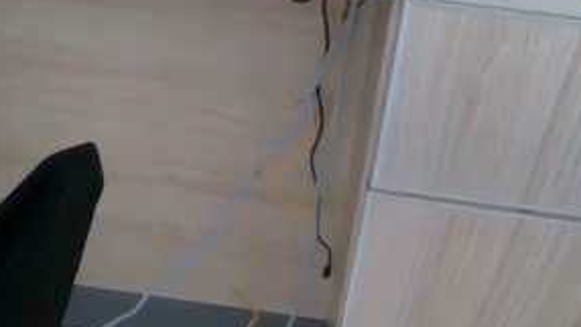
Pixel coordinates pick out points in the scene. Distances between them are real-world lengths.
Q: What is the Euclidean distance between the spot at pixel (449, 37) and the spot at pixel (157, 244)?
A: 92.4 cm
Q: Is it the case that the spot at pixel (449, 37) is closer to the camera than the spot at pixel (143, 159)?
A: yes
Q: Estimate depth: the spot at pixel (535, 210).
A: 35.7 cm
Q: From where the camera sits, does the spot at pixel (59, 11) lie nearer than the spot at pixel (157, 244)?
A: yes
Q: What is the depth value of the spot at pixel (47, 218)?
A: 10.2 cm
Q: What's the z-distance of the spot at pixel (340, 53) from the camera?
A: 83.5 cm
